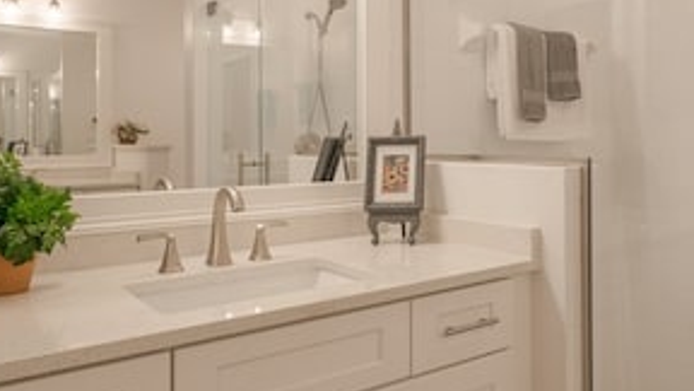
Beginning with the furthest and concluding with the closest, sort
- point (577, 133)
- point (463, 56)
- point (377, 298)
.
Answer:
point (463, 56)
point (577, 133)
point (377, 298)

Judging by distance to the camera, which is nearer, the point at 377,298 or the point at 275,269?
the point at 377,298

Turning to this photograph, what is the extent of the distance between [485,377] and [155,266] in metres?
0.82

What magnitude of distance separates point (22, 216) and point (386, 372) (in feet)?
2.46

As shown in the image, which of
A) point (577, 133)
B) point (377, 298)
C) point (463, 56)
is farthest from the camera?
point (463, 56)

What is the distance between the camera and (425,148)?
6.28 feet

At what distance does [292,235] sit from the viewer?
194 centimetres

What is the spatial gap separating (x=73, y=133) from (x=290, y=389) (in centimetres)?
88

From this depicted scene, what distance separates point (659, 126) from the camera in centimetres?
157

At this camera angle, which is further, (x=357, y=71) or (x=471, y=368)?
(x=357, y=71)

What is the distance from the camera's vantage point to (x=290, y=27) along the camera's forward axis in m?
1.96

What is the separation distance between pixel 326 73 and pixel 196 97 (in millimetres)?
388

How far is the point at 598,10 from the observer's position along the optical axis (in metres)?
1.58

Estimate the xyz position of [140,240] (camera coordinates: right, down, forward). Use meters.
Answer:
(-0.46, 0.10, 1.71)

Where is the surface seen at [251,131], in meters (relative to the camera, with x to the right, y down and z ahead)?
(-0.24, -0.18, 1.91)

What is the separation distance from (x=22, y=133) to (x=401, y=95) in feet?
3.32

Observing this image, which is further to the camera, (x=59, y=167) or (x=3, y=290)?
(x=59, y=167)

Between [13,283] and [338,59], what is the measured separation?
1.02 m

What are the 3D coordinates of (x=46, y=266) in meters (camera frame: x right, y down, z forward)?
(-0.63, 0.15, 1.66)

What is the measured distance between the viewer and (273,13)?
193cm

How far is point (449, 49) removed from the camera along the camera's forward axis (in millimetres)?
1968

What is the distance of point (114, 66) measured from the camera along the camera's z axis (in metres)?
1.77

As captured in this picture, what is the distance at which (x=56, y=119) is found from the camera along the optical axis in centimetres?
172
